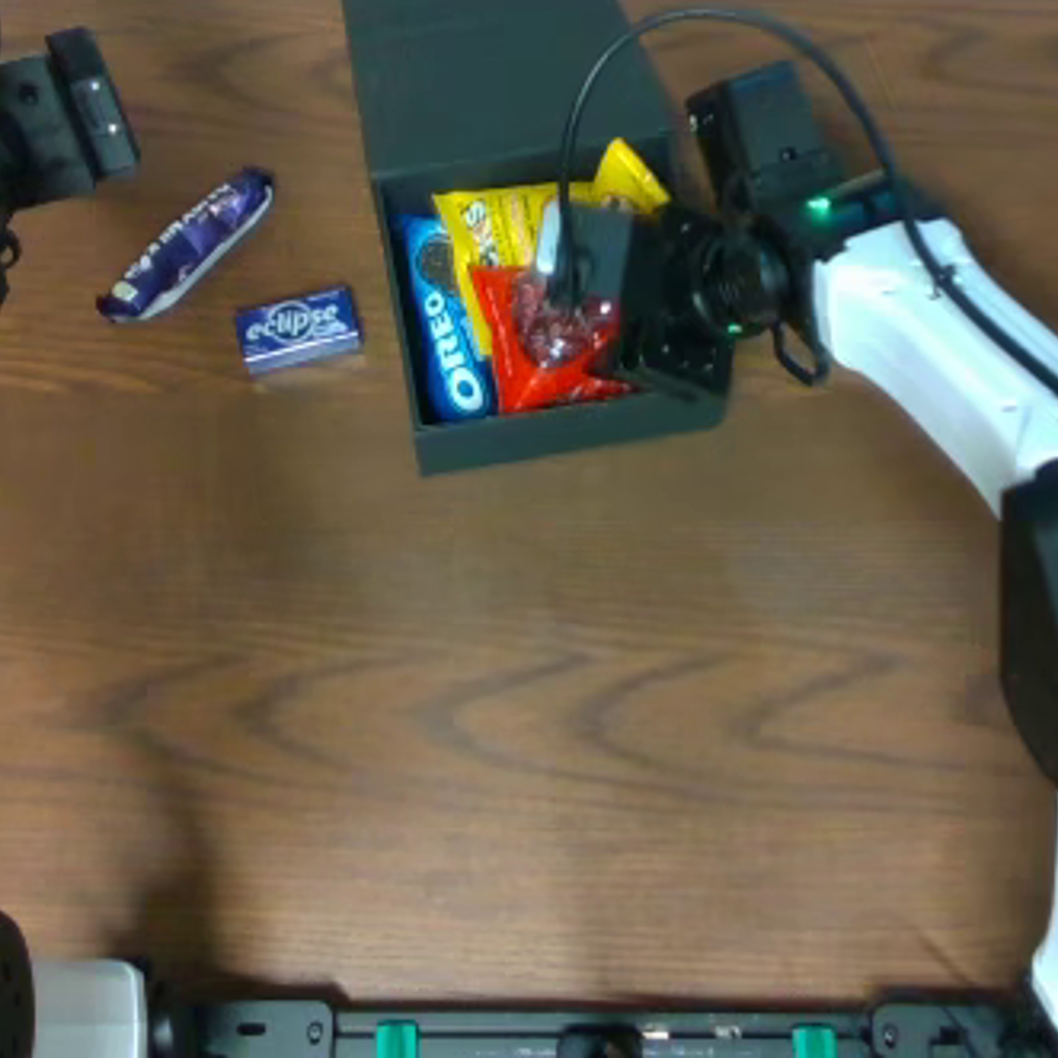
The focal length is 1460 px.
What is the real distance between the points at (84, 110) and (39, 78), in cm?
3.3
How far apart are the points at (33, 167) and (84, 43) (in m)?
0.061
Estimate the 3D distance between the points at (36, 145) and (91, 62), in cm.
4.7
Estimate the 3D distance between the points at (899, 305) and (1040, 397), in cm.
8.6
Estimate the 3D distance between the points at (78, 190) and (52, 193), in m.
0.012
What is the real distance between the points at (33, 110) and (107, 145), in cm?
4.1
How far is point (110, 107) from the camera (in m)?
0.677
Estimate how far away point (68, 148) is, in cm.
66.5
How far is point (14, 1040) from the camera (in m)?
0.476
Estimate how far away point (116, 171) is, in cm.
69.4
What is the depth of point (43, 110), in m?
0.654
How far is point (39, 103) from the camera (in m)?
0.652
